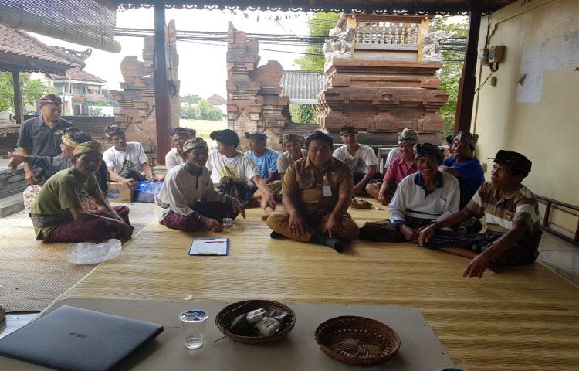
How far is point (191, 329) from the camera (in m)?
1.45
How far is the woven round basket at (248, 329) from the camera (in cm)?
158.2
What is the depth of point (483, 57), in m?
5.91
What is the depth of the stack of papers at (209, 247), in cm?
337.2
